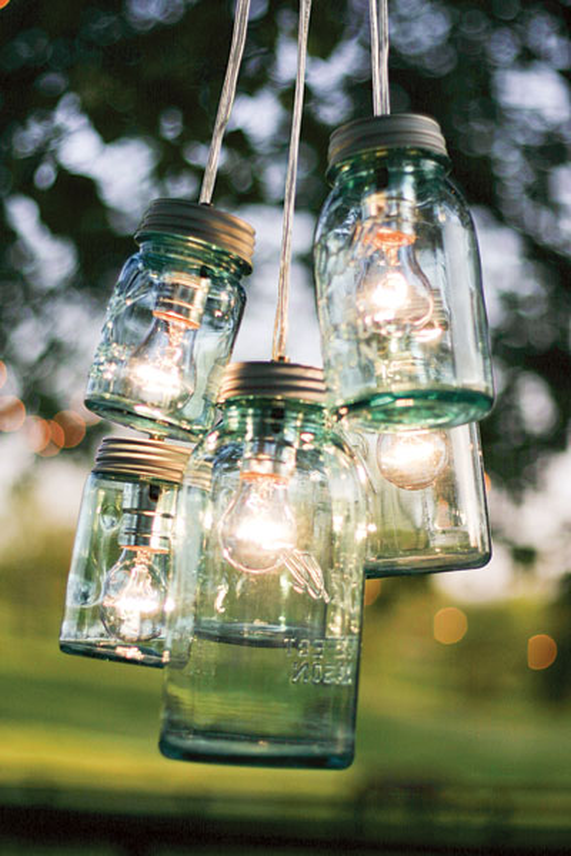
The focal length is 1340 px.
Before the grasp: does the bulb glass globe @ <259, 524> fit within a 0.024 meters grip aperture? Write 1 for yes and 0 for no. 0
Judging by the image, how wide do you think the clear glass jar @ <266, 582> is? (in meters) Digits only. 0.114
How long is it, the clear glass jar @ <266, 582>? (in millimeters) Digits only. 246
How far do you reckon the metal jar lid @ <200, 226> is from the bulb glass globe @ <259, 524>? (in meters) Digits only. 0.204
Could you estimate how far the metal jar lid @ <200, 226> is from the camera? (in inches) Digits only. 34.4
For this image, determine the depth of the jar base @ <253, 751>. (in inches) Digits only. 30.6
